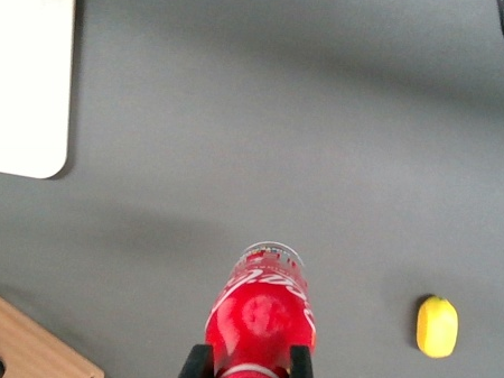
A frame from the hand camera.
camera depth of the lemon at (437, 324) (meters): 0.547
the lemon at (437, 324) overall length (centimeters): 8.2
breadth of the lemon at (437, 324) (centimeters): 5.5
